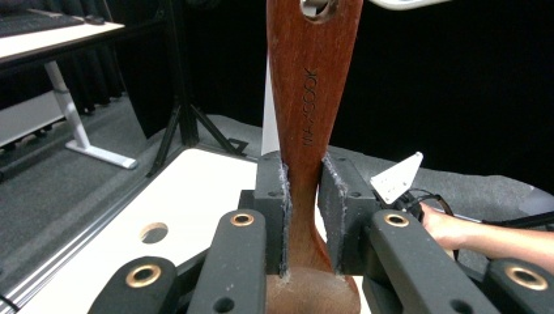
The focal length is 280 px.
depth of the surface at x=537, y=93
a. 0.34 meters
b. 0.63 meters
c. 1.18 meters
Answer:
c.
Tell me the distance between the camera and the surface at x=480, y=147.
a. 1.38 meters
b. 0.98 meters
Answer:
a.
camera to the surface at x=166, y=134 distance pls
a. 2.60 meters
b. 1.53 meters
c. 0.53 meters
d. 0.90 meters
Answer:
b.
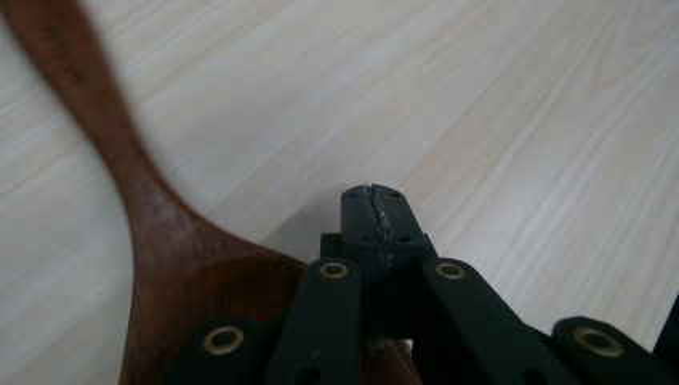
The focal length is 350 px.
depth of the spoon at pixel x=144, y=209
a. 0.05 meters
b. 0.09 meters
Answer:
b.
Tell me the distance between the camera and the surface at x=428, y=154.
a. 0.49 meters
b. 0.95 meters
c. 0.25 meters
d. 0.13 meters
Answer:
d.
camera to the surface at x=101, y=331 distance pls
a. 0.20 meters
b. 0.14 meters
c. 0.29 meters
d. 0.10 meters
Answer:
d.
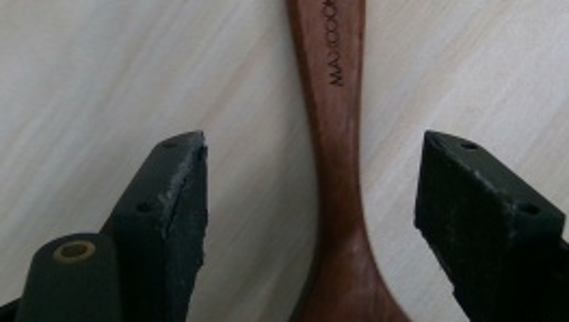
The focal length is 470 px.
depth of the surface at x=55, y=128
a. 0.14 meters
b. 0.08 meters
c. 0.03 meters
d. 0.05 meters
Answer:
a.
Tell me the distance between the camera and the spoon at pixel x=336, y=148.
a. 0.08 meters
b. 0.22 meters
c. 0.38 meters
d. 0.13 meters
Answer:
d.
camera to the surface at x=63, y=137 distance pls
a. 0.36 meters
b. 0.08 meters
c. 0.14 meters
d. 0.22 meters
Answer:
c.
